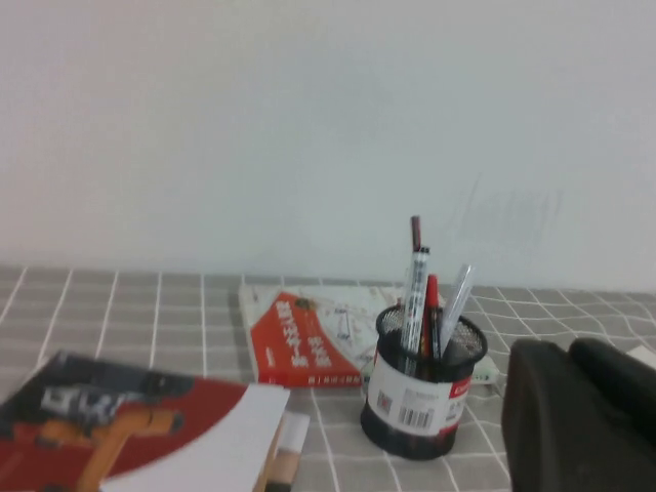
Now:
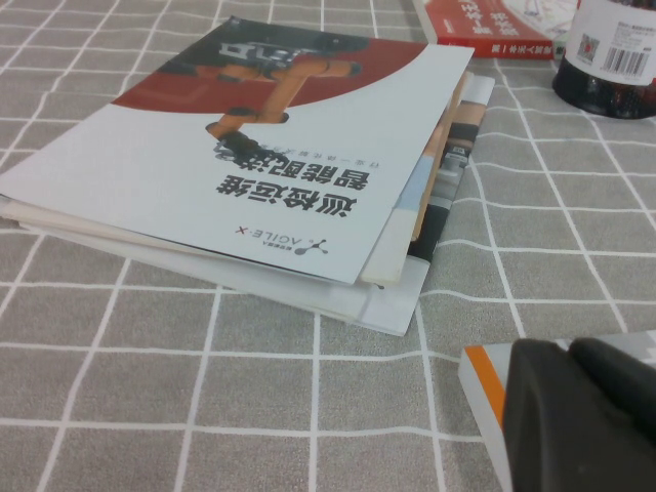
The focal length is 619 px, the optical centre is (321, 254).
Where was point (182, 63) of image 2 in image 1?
out of view
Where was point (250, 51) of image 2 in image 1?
[73, 399]
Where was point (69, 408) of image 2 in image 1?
out of view
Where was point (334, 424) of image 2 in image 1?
out of view
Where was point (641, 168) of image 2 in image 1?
out of view
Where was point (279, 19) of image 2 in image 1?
[109, 345]
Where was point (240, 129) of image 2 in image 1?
out of view
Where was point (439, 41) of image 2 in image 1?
[260, 378]
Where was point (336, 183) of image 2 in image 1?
out of view
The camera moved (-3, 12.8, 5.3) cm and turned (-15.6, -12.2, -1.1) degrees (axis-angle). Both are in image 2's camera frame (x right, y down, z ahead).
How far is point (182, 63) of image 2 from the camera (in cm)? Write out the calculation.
Same point in image 1: out of view, so can't triangulate
Estimated depth ≈ 46.7 cm
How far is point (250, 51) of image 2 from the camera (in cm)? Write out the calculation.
Same point in image 1: (73, 399)
Lens distortion: small
Corrected for the turn = (73, 399) rotated by (15.6, 12.2, 1.1) degrees = (220, 221)
Disparity in y = 221 - 51 = 170 px
Pixels from centre = 221 - 254 = -33 px
Depth = (focal length · move down - pixels from centre · move ahead) / disparity = (619 · 12.8 - (-33) · 5.3) / 170 = (7923.2 - (-174.9)) / 170 = 8098.1 / 170 = 47.6 cm
